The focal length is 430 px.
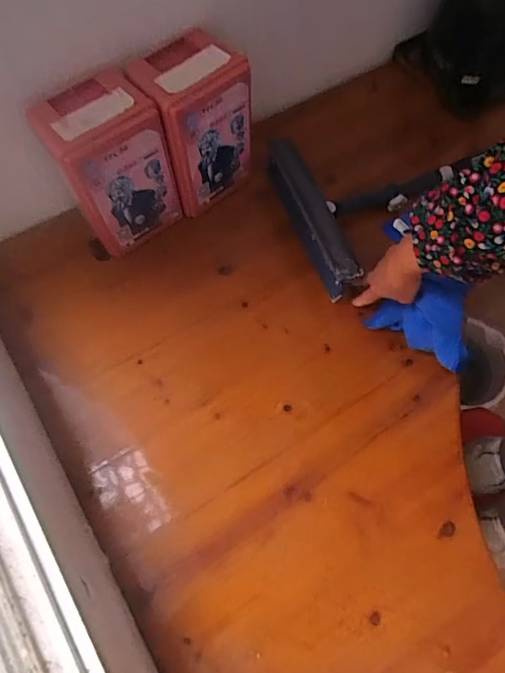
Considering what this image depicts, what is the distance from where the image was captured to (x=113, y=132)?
520mm

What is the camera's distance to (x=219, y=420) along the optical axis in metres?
0.61

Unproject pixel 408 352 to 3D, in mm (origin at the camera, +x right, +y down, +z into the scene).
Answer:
(232, 24, 648)

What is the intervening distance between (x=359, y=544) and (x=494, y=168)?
0.45 m

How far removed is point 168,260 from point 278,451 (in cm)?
33.6

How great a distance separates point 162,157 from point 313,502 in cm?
50.8

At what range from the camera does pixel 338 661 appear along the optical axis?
50.5cm

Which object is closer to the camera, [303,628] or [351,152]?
[303,628]

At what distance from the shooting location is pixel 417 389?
0.63m

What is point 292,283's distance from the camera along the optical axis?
0.69 meters

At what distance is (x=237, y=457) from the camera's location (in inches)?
23.19

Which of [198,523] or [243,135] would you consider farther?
[243,135]

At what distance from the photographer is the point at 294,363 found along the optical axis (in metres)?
0.64

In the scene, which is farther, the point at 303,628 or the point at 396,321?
the point at 396,321

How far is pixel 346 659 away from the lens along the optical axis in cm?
50.6

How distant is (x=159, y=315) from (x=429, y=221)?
40.2cm

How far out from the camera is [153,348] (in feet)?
2.12

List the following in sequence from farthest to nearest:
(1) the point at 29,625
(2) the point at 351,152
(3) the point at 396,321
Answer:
(2) the point at 351,152 → (3) the point at 396,321 → (1) the point at 29,625

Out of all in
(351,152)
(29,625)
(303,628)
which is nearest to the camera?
(29,625)

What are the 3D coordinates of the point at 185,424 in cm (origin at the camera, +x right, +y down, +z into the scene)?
(-9.2, 12.2, 60.2)

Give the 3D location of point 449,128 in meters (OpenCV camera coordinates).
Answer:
(0.371, -0.392, 0.818)

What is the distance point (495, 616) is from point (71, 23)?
3.598ft

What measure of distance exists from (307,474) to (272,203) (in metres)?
0.44
